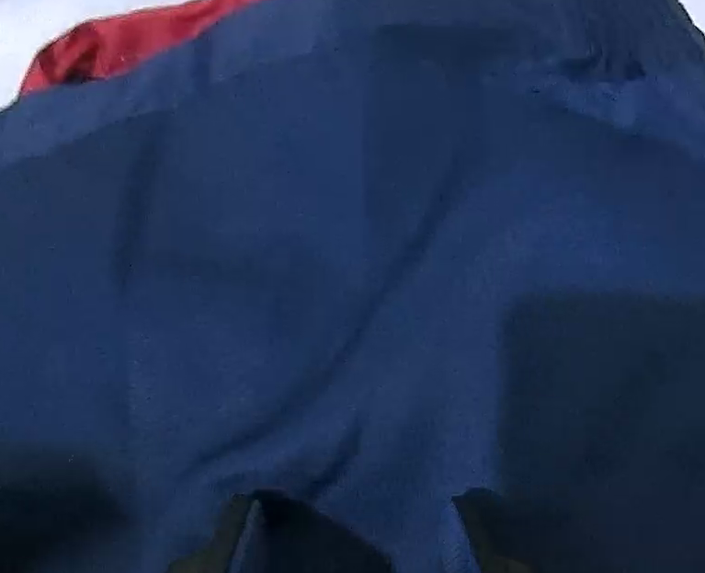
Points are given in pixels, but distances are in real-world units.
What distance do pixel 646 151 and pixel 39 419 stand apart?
0.660 ft

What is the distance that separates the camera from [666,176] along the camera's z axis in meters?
0.159

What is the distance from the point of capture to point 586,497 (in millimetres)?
112

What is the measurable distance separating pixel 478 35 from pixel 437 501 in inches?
6.43

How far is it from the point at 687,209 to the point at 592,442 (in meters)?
0.083

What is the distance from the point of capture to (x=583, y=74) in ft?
0.628

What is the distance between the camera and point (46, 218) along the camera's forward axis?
6.51 inches

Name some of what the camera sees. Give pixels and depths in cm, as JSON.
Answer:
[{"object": "red garment", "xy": [149, 28], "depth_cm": 25.3}, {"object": "large navy blue garment", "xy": [334, 213], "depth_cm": 15.6}]

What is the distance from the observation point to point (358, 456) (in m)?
0.123

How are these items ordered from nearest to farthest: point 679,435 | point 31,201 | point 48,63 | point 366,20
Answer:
1. point 679,435
2. point 31,201
3. point 366,20
4. point 48,63

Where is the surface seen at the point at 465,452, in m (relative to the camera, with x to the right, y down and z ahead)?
(0.025, 0.036, 0.119)

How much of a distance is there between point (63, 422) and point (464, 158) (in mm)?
135

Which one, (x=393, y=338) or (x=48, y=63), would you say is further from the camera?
(x=48, y=63)

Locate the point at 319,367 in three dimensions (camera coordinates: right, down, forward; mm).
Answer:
(-8, 19, 135)

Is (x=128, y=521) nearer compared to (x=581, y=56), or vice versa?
(x=128, y=521)

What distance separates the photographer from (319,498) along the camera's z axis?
121 mm

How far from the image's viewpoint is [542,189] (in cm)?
15.6

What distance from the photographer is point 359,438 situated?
0.409 ft
